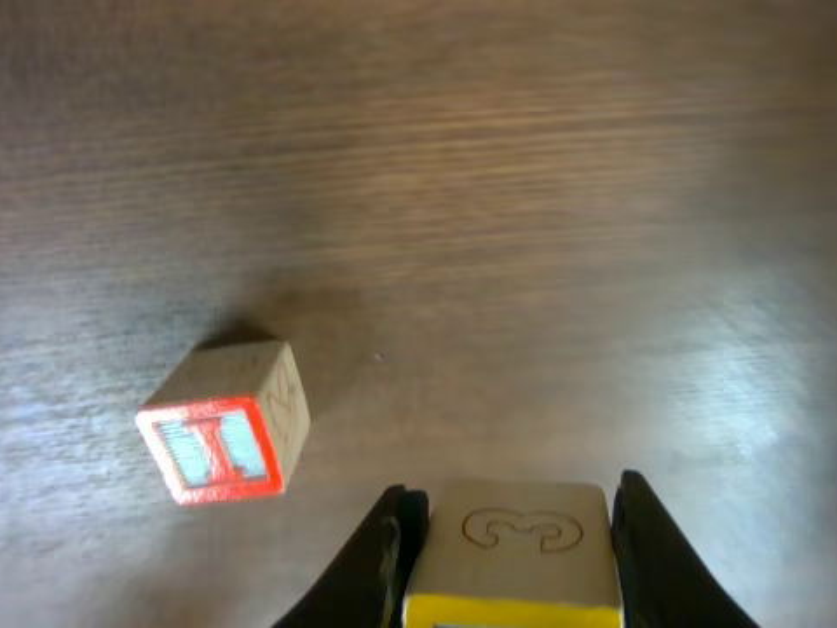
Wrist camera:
Q1. Tell me if the cube at (224, 421) would slide into a 1 in opening without touching the sides.
A1. nope

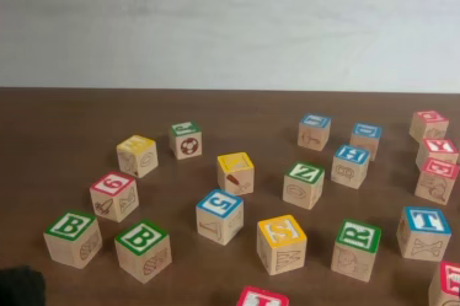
Q2. Tell me if the yellow-faced cube at (137, 154) would slide into a 2 in opening without touching the sides.
A2. yep

